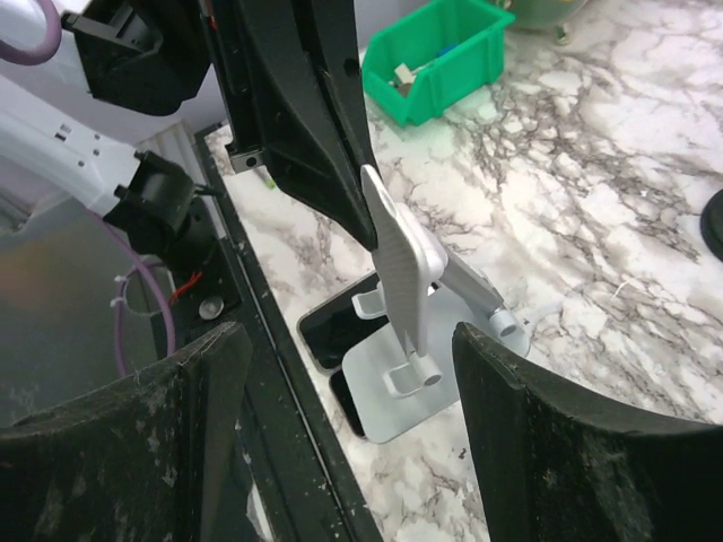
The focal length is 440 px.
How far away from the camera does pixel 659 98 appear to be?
1.711 feet

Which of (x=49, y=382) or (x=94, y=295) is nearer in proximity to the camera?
(x=49, y=382)

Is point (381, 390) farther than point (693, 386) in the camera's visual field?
No

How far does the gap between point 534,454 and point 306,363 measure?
1.307 feet

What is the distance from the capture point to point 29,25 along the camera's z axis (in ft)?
0.865

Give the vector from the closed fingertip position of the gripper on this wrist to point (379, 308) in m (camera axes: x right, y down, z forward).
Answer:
(0.014, 0.000, 0.099)

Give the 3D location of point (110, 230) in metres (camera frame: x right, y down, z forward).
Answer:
(-0.357, -0.061, 0.615)

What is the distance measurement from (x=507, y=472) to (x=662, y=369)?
36.7 cm

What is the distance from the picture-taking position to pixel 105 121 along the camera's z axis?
0.676 meters

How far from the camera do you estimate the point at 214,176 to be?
64.3cm

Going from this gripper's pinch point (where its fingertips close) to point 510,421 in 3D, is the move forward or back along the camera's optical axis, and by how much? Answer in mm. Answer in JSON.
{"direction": "back", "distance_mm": 62}

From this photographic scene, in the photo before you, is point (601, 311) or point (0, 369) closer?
point (601, 311)

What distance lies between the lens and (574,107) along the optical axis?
1.789 ft

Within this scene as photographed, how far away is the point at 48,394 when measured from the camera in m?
0.512

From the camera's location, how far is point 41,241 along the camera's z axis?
2.173 feet

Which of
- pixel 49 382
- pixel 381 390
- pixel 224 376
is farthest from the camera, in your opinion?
pixel 49 382

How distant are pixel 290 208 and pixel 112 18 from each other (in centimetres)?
31.4

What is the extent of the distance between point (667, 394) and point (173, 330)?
0.498m

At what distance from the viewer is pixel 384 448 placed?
1.304 ft

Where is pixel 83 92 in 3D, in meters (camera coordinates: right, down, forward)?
(-0.408, -0.264, 0.633)

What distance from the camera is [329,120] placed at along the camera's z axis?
19.9 centimetres

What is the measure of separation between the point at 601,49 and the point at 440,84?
235 millimetres

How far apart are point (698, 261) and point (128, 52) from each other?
1.644 feet

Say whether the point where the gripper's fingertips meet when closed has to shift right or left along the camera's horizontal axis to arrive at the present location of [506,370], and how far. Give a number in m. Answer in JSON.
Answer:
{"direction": "right", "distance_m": 0.037}

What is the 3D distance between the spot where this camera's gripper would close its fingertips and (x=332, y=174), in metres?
0.086

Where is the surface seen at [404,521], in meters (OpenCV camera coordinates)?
(0.033, 0.205, 0.365)

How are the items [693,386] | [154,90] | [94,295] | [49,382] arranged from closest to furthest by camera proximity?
[154,90] → [693,386] → [49,382] → [94,295]
